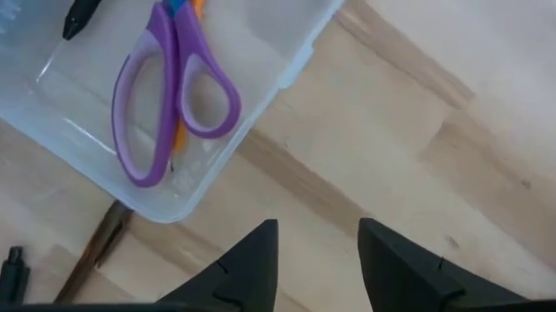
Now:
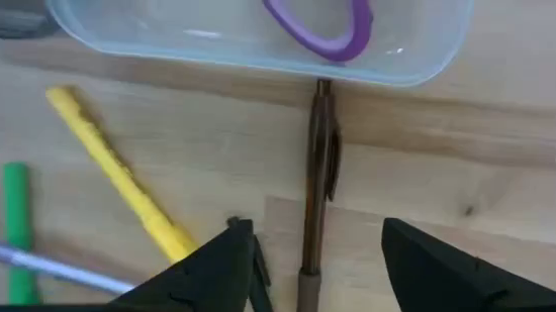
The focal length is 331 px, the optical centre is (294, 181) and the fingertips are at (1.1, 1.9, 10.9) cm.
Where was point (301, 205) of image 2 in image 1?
[75, 260]
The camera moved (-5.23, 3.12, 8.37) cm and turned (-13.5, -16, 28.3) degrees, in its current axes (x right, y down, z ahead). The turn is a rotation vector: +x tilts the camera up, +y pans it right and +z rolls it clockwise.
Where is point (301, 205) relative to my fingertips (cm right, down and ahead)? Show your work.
Match in image 1: (75, 260)
Lens distortion: small
With the camera's turn undone = (75, 260) rotated by (13.5, 16, -28.3) degrees = (228, 237)
Shift in x = 228 - 301 = -73 px
Pixels from centre = 228 - 294 = -66 px
Depth = (focal length · move right - pixels from centre · move ahead) / shift = (331 · (-5.23) - (-66) · 8.37) / (-73) = (-1731.13 - (-552.42)) / (-73) = -1178.71 / (-73) = 16.1 cm
Right of the camera = (x - centre x) · depth / focal length = (301 - 294) · 16.1 / 331 = 0.3 cm
Down from the camera = (y - centre y) · depth / focal length = (205 - 181) · 16.1 / 331 = 1.2 cm
From the fingertips = (right, down, depth) - fingertips = (0.3, 1.2, 16.1) - (1.1, 1.9, 10.9) = (-0.8, -0.7, 5.2) cm
Between the fingers? no
